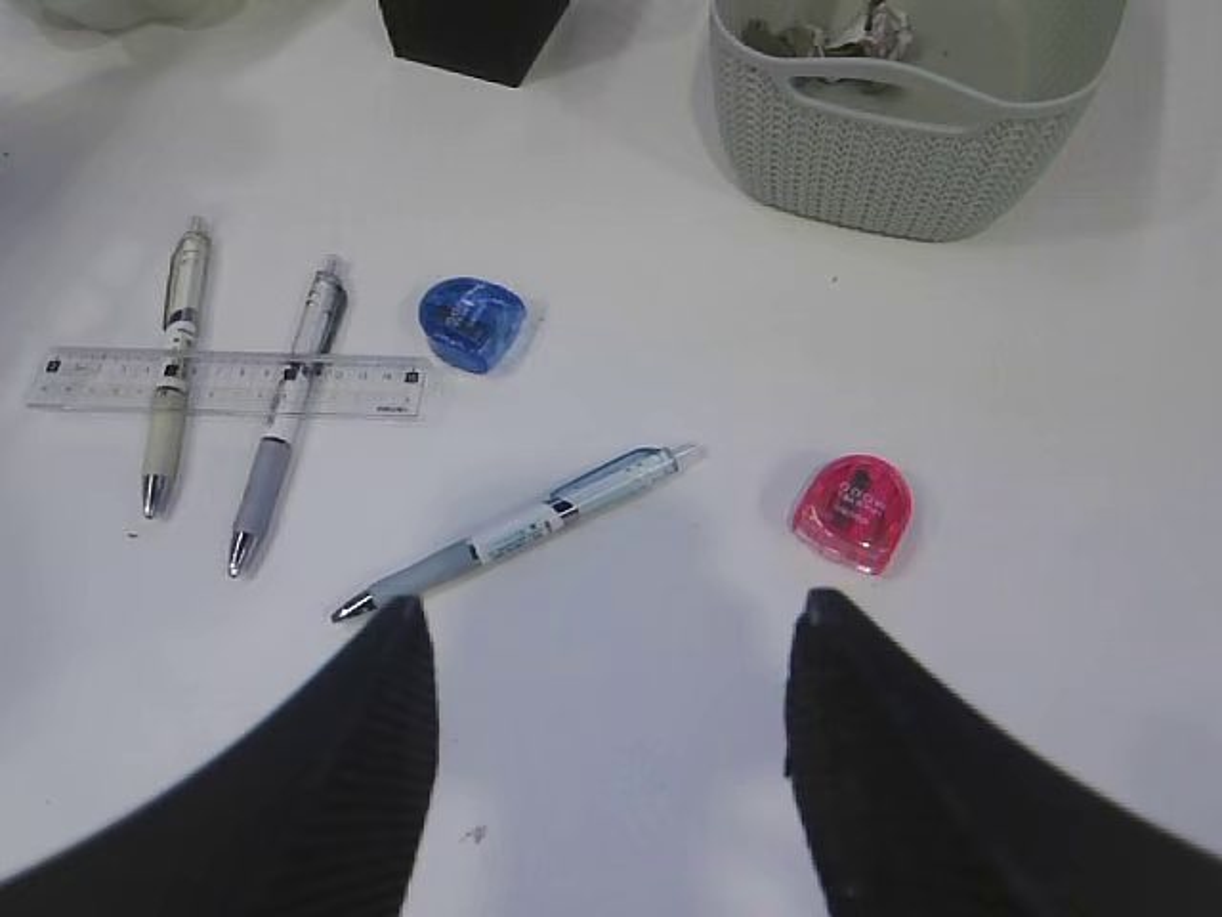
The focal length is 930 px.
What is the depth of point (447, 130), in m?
0.462
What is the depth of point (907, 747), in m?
0.081
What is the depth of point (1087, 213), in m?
0.417
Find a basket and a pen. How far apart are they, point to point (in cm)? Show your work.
Basket: at (898, 144), depth: about 35.4 cm
Pen: at (514, 532), depth: about 34.7 cm
Gap across the image: about 20.4 cm
Depth gap = 35.4 - 34.7 = 0.7 cm
Straight-line distance = sqrt(gap across the image^2 + depth gap^2) = sqrt(20.4^2 + 0.7^2) = 20.4 cm
